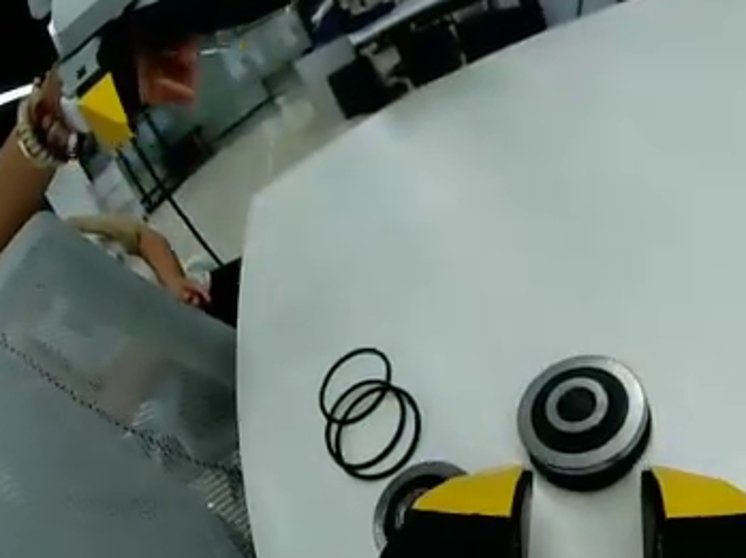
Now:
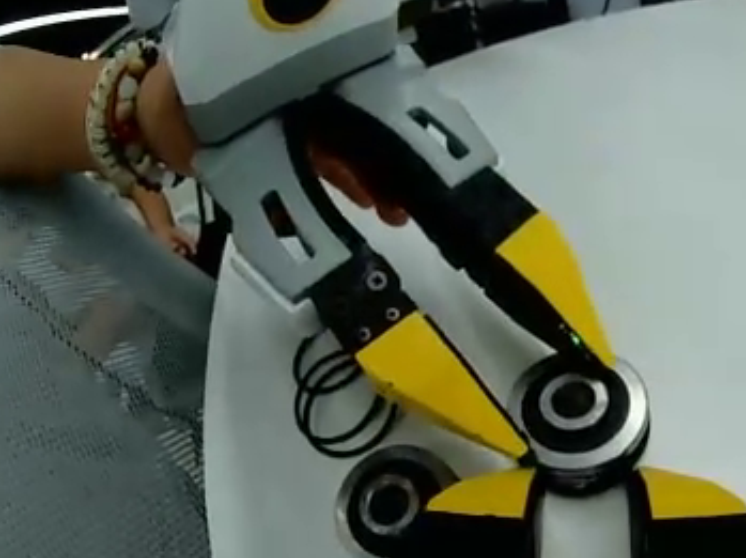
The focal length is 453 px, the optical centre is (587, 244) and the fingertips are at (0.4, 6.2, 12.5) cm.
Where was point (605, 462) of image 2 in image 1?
[608, 459]
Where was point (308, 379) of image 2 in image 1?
[335, 411]
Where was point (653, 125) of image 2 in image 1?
[633, 125]
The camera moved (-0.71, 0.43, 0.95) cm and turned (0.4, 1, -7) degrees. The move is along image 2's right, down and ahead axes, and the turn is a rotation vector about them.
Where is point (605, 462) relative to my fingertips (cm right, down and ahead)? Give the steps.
Match in image 1: (608, 459)
Lens distortion: too large to triangulate
Estimated depth ≈ 10.9 cm
Right of the camera ≈ 0.5 cm
Down from the camera ≈ 5.7 cm
Offset = (right, down, depth) - fingertips = (0.5, 5.7, 10.9) - (0.4, 6.2, 12.5) = (0.1, -0.5, -1.6) cm
Between the fingers? yes
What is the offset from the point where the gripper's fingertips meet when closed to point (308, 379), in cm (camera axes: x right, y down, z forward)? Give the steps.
Match in image 1: (335, 411)
Lens distortion: too large to triangulate
Estimated depth ≈ 16.2 cm
Right of the camera ≈ -12.0 cm
Down from the camera ≈ 5.8 cm
Offset = (right, down, depth) - fingertips = (-12.0, 5.8, 16.2) - (0.4, 6.2, 12.5) = (-12.4, -0.4, 3.7) cm
Between the fingers? no
